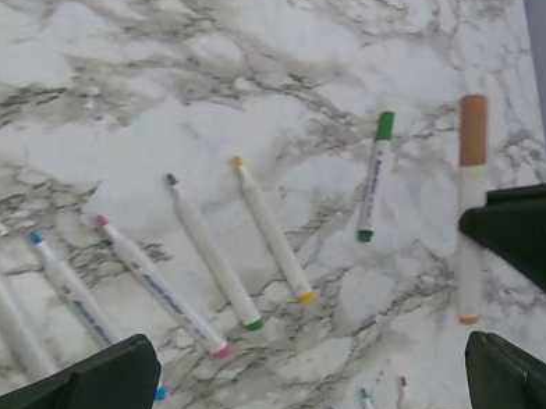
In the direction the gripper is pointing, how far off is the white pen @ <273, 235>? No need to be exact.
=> 18 cm
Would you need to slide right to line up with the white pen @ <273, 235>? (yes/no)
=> no
